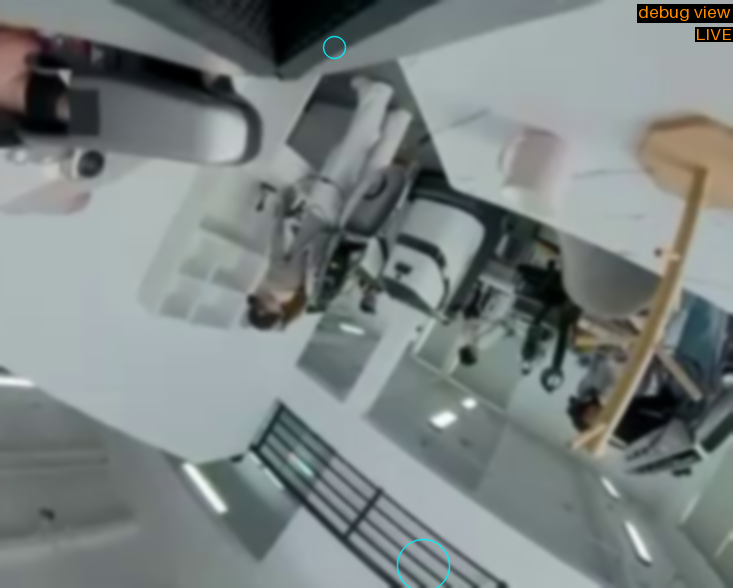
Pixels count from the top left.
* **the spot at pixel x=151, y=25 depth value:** 0.2 feet.
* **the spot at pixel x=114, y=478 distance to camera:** 15.7 feet.
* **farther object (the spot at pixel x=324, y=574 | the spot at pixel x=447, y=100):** The spot at pixel x=324, y=574.
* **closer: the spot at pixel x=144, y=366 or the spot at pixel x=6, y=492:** The spot at pixel x=144, y=366.
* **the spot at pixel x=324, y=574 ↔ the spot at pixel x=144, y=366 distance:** 10.3 feet.
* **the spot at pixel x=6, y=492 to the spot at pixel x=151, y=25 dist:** 20.4 feet.
